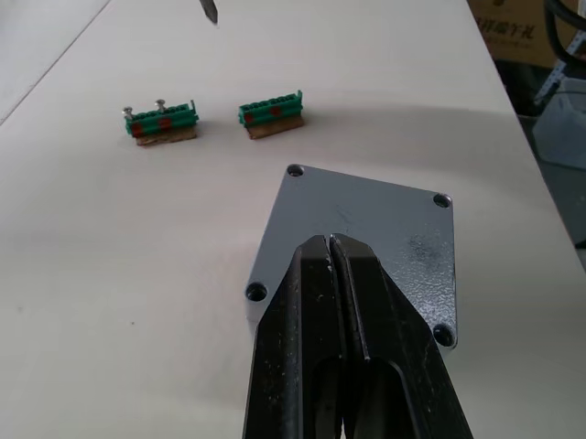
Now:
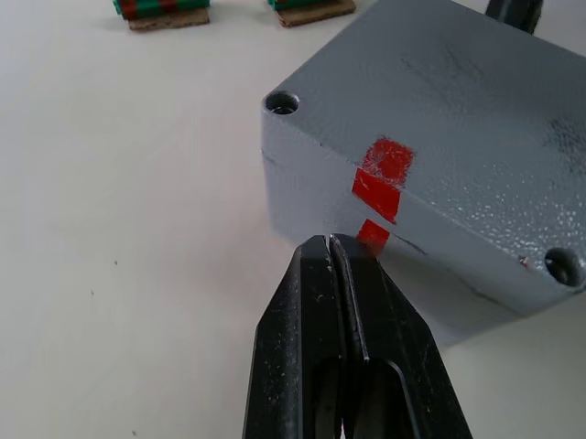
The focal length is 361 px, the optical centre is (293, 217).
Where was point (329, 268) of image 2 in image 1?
on the gripper
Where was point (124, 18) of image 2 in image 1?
[133, 137]
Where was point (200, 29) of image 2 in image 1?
[190, 143]
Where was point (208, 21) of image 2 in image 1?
[195, 136]
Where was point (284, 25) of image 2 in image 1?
[251, 138]
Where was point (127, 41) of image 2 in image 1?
[135, 155]
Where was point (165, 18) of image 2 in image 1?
[163, 135]
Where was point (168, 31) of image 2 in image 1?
[165, 145]
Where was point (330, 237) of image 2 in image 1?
on the gripper
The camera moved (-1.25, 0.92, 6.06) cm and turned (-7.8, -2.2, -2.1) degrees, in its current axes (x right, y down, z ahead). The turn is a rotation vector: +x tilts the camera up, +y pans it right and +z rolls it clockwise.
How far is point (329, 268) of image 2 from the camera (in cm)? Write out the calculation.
In image 1: it moves with the camera, so can't triangulate
Depth: about 7.8 cm
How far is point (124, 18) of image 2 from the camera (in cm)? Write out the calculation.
In image 1: (133, 137)
Lens distortion: small
Corrected for the turn = (133, 137) rotated by (7.8, 2.2, 2.1) degrees = (147, 79)
Parallax in y = 79 - 18 = 61 px
Pixels from centre = 79 - 217 = -138 px
Depth = (focal length * move down - pixels from centre * move ahead) / parallax = (361 * 0.92 - (-138) * 6.06) / 61 = (332.12 - (-836.28)) / 61 = 1168.4 / 61 = 19.2 cm
